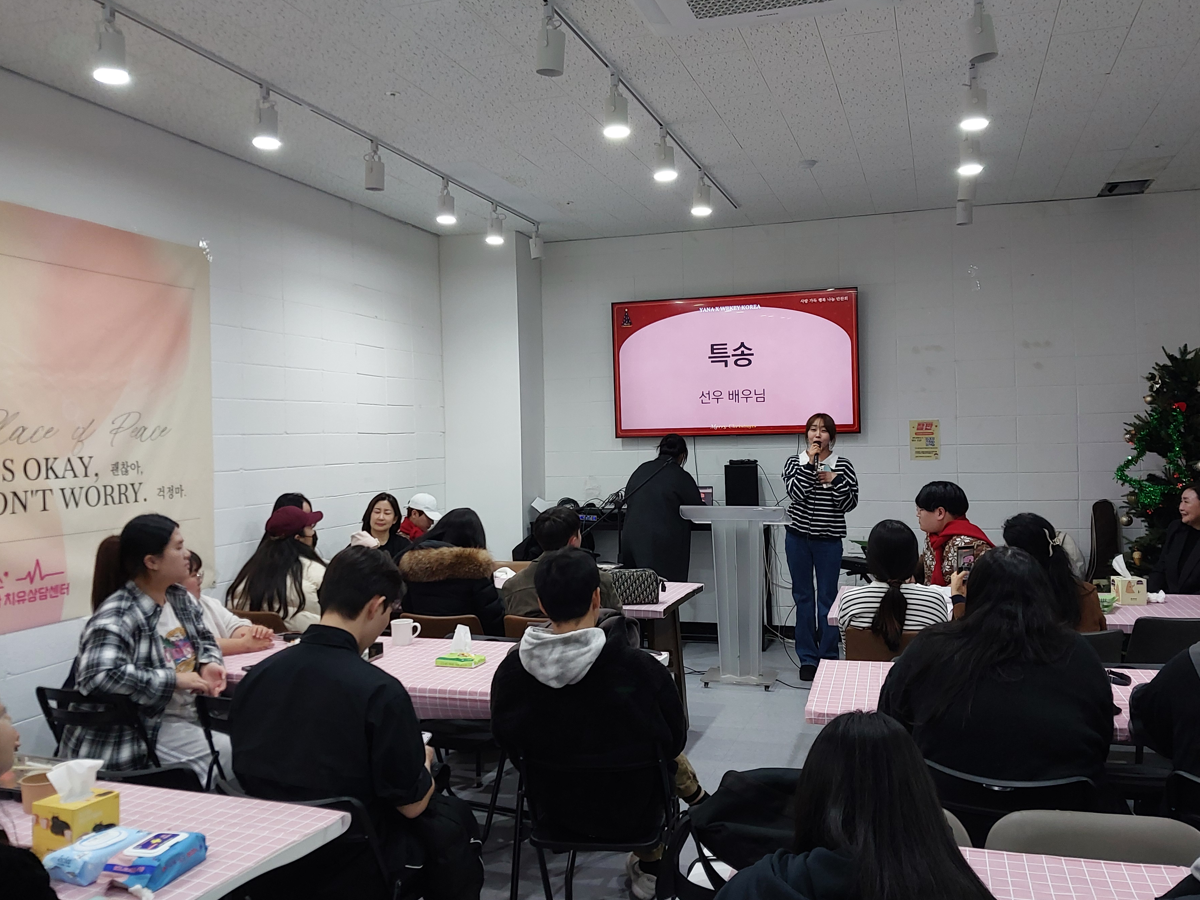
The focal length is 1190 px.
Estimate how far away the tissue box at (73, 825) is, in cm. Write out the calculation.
Opposite edges: (32, 833), (118, 792)
Actual size ~ 19.8 cm
Size in pixels = sqrt((118 - 32)**2 + (833 - 792)**2) = 95 px
Depth = focal length * actual size / size in pixels = 1190 * 19.8 / 95 = 248.0 cm
